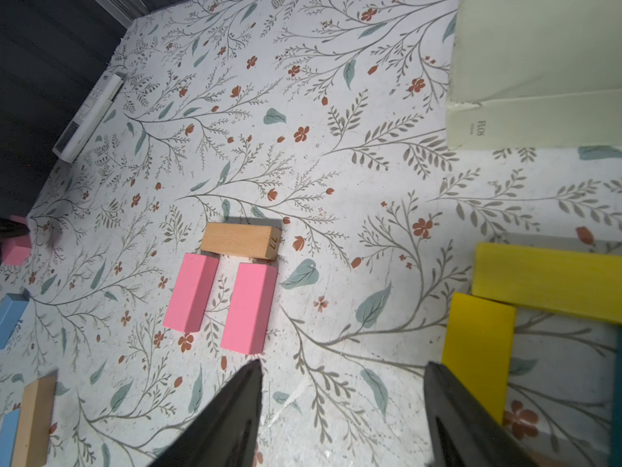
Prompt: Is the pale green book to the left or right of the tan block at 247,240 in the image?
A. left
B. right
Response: B.

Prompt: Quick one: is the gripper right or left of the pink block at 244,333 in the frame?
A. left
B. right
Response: B.

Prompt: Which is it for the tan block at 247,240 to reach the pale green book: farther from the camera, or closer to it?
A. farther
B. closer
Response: B.

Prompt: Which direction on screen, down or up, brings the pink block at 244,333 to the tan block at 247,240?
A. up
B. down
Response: A.

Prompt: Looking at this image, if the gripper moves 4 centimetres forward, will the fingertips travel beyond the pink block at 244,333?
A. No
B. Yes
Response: A.

